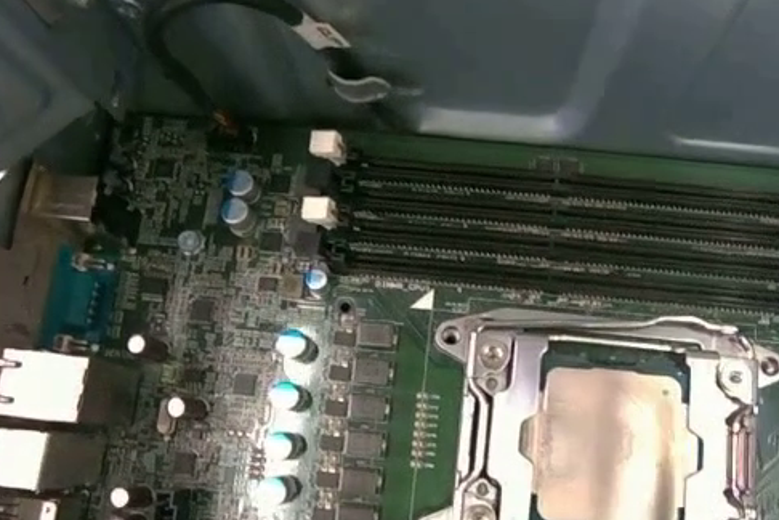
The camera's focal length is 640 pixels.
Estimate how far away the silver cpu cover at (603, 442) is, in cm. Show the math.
True size ≈ 8.3 cm
Opposite edges: (460, 431), (756, 455)
Size in the image = sqrt((756 - 460)^2 + (455 - 431)^2) = 297 px
Distance from the camera = focal length * true size / size in the image = 640 * 8.3 / 297 = 17.9 cm
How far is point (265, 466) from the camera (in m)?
0.181
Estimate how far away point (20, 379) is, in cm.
15.7
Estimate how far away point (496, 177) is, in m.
0.192
